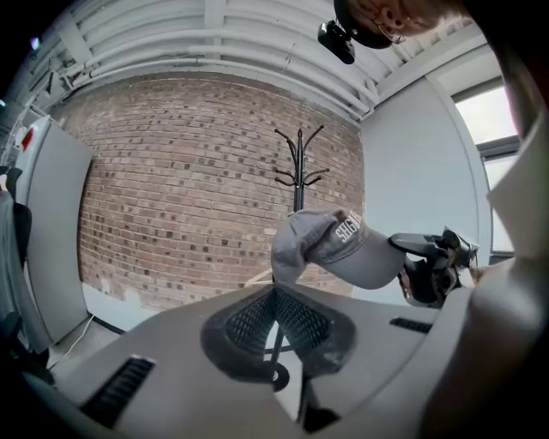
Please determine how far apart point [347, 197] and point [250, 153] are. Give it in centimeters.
Approx. 103.4 centimetres
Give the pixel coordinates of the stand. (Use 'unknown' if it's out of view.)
[298, 162]
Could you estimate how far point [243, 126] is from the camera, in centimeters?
Approx. 90.8 centimetres
